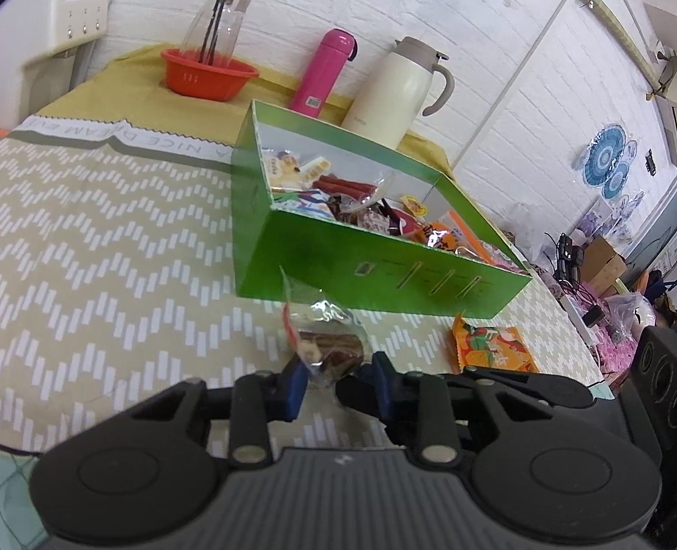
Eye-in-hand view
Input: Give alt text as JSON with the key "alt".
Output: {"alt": "A black robot gripper holding a small clear-wrapped item in front of a box of packets on a patterned tablecloth"}
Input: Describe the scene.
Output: A black gripper holds a small item in clear wrapping above a table with a patterned cloth. Behind it is an open green box full of wrapped snacks, with a pink bottle, a cream jug and a red basket further back. A white brick wall with blue round decorations is in the background.
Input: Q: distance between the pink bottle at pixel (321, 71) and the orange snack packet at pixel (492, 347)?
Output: 558 mm
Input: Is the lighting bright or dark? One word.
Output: Bright
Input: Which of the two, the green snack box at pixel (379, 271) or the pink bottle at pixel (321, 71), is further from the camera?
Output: the pink bottle
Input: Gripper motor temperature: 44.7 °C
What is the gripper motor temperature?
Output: The gripper motor temperature is 44.7 °C.
